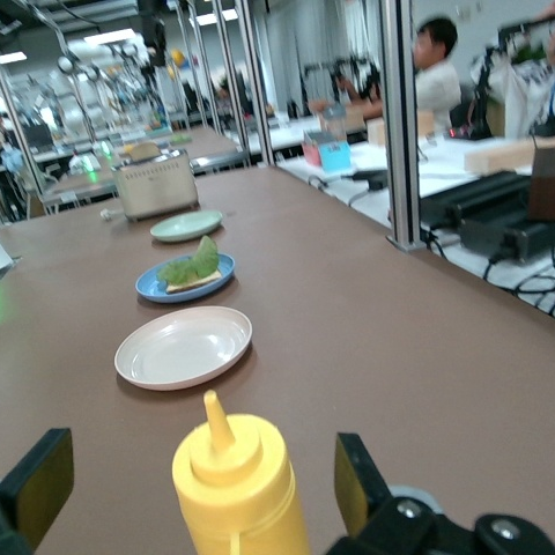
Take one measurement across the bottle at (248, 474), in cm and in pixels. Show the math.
True span ≈ 5.5 cm
Edge pixels: (176, 490), (291, 465)
Span in the image = √((291 - 176)² + (490 - 465)²) = 118 px
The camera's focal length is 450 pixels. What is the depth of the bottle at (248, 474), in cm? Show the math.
Depth = focal length · true span / span in the image = 450 · 5.5 / 118 = 21.0 cm
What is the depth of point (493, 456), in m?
0.388
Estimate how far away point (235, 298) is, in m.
0.781
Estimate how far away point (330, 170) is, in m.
1.612
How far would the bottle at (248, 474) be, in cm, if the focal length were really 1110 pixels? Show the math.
Depth = focal length · true span / span in the image = 1110 · 5.5 / 118 = 51.7 cm
